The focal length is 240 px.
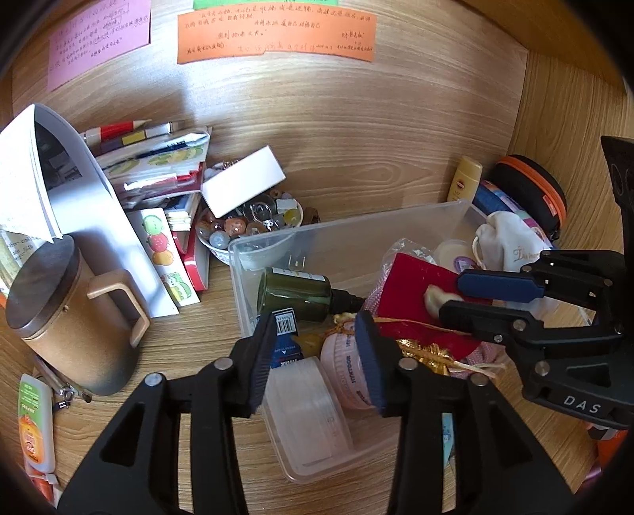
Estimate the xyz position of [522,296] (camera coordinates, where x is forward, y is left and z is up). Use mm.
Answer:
(105, -122, -24)

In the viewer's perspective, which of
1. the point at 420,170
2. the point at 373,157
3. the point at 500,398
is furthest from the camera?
the point at 420,170

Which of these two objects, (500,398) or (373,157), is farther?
(373,157)

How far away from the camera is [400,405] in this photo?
60 millimetres

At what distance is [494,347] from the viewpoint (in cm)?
11.6

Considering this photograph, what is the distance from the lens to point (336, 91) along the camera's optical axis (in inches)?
8.73

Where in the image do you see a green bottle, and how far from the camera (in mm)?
(293, 293), 176 mm

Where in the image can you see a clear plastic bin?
(356, 222)

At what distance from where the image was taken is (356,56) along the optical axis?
0.641ft

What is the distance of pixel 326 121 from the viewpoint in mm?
244

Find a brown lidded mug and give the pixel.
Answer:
(67, 316)

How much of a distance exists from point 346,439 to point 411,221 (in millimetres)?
196

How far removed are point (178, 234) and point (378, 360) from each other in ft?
0.541

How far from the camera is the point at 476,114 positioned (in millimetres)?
271

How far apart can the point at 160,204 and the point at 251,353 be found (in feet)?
0.454

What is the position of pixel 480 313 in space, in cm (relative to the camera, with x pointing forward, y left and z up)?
(10.1, -8.3, -2.9)

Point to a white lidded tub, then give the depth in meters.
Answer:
(305, 400), 0.102 meters

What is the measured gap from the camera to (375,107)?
244mm

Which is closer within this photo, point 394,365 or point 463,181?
point 394,365

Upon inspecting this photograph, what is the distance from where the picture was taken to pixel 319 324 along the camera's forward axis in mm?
188

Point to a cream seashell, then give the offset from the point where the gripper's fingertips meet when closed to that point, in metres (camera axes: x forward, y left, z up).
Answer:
(434, 298), offset (0.001, -0.070, 0.010)

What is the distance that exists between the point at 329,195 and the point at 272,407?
0.860 ft

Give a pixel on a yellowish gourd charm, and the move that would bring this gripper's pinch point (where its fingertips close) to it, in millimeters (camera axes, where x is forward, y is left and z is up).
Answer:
(308, 342), offset (31, 6, -25)
